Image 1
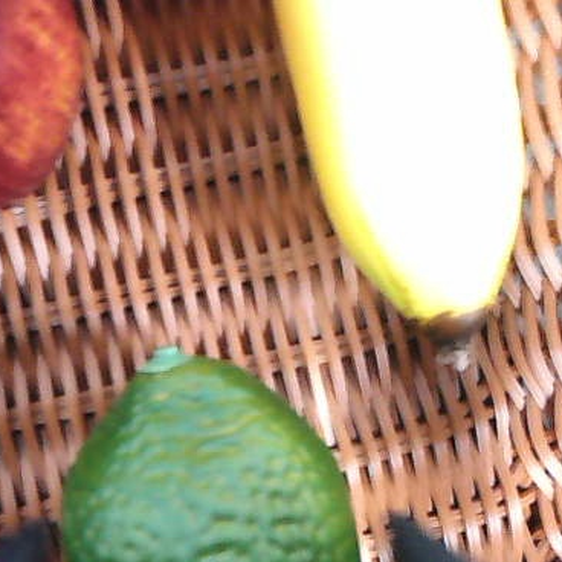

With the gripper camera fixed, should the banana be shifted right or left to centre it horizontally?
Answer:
left
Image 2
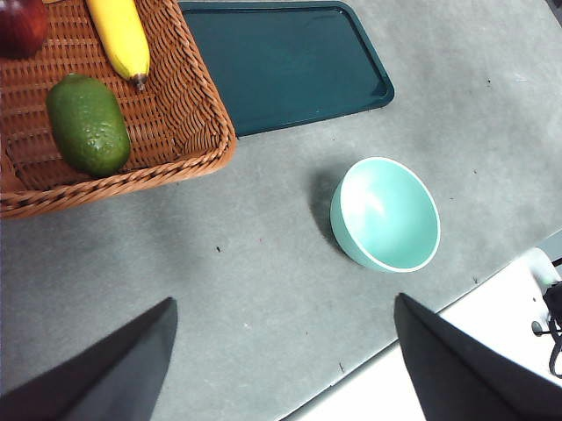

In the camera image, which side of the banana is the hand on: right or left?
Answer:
right
